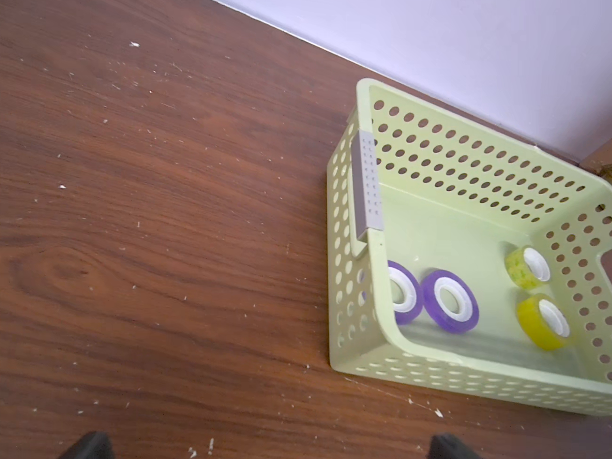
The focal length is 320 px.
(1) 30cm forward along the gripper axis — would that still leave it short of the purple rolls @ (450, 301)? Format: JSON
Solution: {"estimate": false}
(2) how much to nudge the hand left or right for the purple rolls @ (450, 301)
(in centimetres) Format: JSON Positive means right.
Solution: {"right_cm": 16.5}
